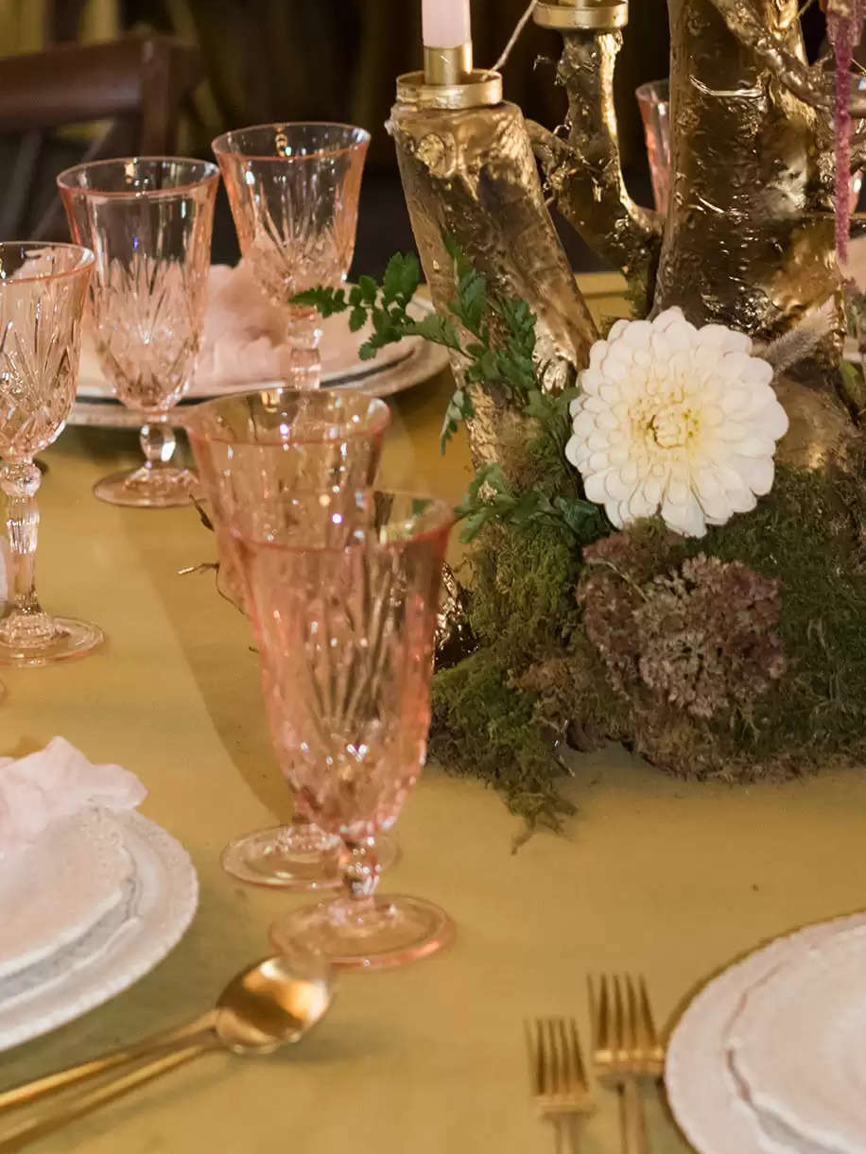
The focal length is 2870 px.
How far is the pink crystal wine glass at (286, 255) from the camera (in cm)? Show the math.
Opposite edges: (293, 122), (293, 389)
Real size ≈ 14.5 cm
Size in the image = 389 − 122 = 267 px
Depth = focal length × real size / size in the image = 2870 × 14.5 / 267 = 155.9 cm
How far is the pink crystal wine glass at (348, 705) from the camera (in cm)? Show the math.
Opposite edges: (345, 492), (345, 968)
Real size ≈ 16.5 cm
Size in the image = 968 − 492 = 476 px
Depth = focal length × real size / size in the image = 2870 × 16.5 / 476 = 99.5 cm
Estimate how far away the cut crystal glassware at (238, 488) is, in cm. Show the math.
Opposite edges: (289, 389), (267, 885)
Real size ≈ 19.9 cm
Size in the image = √((289 − 267)² + (885 − 389)²) = 496 px
Depth = focal length × real size / size in the image = 2870 × 19.9 / 496 = 115.1 cm
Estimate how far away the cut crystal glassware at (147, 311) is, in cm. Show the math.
Opposite edges: (140, 154), (140, 506)
Real size ≈ 18.7 cm
Size in the image = 506 − 154 = 352 px
Depth = focal length × real size / size in the image = 2870 × 18.7 / 352 = 152.5 cm
